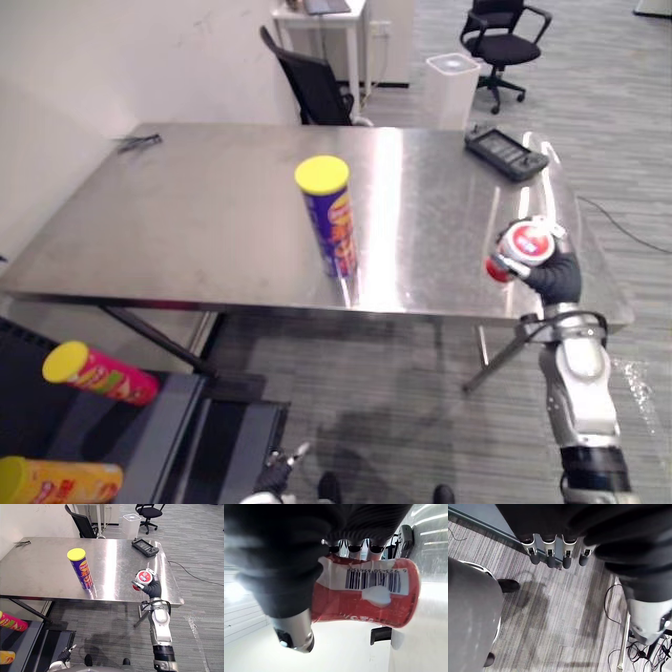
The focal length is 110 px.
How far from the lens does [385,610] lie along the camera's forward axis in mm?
87

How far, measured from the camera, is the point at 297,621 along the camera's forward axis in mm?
68

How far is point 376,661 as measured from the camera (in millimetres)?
826

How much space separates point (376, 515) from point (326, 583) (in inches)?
2.17

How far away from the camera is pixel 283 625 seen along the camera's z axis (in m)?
0.068

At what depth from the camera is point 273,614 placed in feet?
0.207

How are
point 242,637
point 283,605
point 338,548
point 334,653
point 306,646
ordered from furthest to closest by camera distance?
point 242,637, point 334,653, point 338,548, point 306,646, point 283,605

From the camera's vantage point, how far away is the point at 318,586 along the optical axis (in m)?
0.086

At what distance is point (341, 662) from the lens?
0.875 meters

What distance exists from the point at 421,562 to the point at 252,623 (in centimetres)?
211.8

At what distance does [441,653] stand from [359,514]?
0.872 ft

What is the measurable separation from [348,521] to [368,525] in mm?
15

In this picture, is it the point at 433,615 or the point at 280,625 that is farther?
the point at 433,615

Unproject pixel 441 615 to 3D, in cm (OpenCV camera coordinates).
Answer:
(19.7, 4.3, 19.0)

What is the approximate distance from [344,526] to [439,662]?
280mm

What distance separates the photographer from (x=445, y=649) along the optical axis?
17.5cm

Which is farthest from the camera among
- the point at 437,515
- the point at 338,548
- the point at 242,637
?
the point at 242,637

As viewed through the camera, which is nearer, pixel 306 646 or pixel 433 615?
pixel 306 646

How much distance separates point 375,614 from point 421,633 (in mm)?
258

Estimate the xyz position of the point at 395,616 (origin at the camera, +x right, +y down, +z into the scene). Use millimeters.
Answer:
(52, 20, 88)

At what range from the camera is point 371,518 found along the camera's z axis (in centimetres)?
6.3

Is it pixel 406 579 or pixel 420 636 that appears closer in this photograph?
pixel 406 579

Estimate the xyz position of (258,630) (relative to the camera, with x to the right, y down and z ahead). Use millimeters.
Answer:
(-1169, 598, 1666)
